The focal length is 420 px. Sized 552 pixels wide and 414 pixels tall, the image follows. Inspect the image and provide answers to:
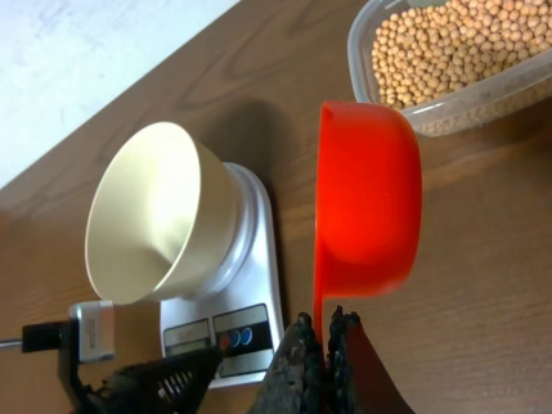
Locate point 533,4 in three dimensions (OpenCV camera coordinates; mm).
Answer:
(162, -128, 246)

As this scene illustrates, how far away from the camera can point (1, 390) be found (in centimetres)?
68.9

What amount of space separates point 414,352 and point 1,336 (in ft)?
2.390

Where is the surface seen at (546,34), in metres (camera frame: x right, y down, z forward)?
(0.161, -0.103, 0.233)

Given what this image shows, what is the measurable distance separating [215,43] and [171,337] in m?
0.373

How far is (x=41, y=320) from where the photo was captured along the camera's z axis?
66.6 cm

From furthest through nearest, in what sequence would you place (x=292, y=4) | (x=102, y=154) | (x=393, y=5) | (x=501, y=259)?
(x=102, y=154) > (x=292, y=4) > (x=393, y=5) > (x=501, y=259)

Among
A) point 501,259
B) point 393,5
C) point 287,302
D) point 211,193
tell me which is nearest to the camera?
point 501,259

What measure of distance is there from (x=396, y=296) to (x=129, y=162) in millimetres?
288

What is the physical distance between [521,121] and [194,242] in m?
0.258

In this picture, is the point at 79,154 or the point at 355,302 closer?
the point at 355,302

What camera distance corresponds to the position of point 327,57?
0.423 metres

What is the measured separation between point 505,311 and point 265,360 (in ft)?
0.636

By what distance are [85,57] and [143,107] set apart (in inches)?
4.09

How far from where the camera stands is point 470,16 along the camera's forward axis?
27.5 centimetres

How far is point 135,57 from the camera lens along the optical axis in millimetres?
627

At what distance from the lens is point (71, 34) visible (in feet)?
1.914

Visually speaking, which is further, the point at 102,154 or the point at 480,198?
the point at 102,154

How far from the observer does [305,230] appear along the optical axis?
38.2 centimetres

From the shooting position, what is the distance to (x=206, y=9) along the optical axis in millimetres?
559

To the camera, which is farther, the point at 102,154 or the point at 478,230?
the point at 102,154

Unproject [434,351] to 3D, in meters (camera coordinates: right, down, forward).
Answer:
(0.111, 0.101, 0.282)

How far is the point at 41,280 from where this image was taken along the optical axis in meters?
0.700
